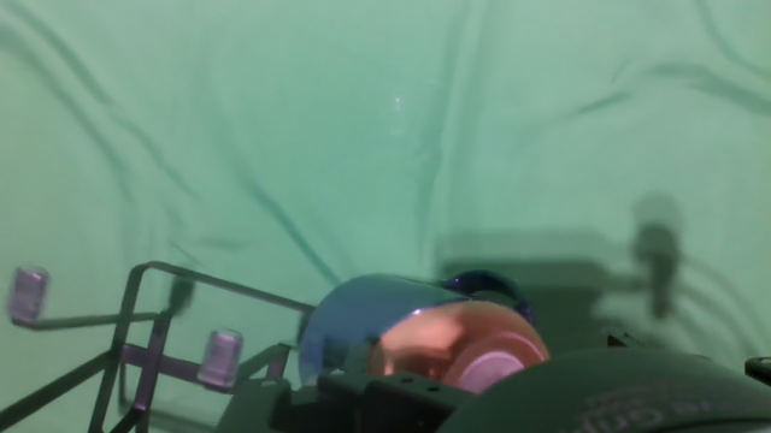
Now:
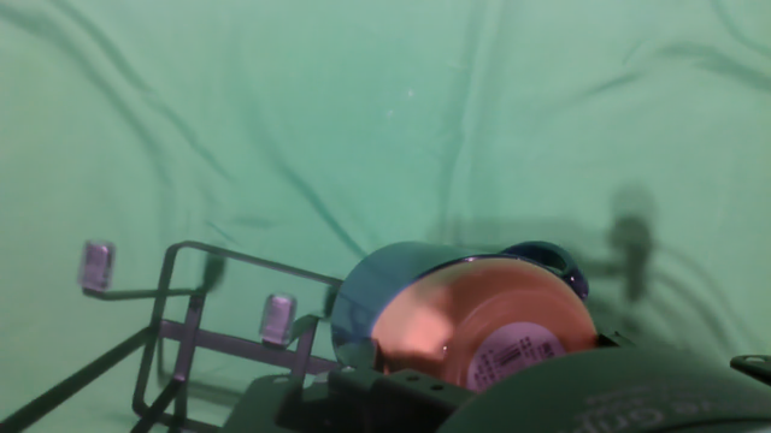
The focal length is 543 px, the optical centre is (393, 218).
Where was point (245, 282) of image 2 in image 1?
[213, 305]
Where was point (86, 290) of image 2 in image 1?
[14, 320]
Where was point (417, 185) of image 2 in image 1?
[393, 207]
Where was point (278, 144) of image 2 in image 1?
[249, 162]
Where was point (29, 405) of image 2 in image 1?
out of view
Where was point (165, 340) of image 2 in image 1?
[127, 366]
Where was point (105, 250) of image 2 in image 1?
[37, 278]
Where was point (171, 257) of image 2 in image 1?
[136, 279]
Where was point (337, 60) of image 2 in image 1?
[312, 76]
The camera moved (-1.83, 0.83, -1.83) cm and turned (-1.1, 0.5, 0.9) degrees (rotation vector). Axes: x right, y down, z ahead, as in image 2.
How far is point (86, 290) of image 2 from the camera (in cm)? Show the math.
Match in image 1: (14, 320)
Lens distortion: small
Corrected for the turn = (14, 320) rotated by (1.1, -0.5, -0.9) degrees = (10, 316)
Shift in x = 10 - 86 = -76 px
Pixels from centre = 10 - 393 = -383 px
Depth = (focal length * move right - pixels from centre * move ahead) / shift = (543 * (-1.83) - (-383) * (-1.83)) / (-76) = (-993.69 - 700.89) / (-76) = -1694.58 / (-76) = 22.3 cm
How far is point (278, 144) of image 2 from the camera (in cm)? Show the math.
Match in image 1: (249, 162)
Lens distortion: small
Corrected for the turn = (249, 162) rotated by (1.1, -0.5, -0.9) degrees = (243, 154)
Shift in x = 243 - 278 = -35 px
Pixels from centre = 243 - 393 = -150 px
Depth = (focal length * move right - pixels from centre * move ahead) / shift = (543 * (-1.83) - (-150) * (-1.83)) / (-35) = (-993.69 - 274.5) / (-35) = -1268.19 / (-35) = 36.2 cm
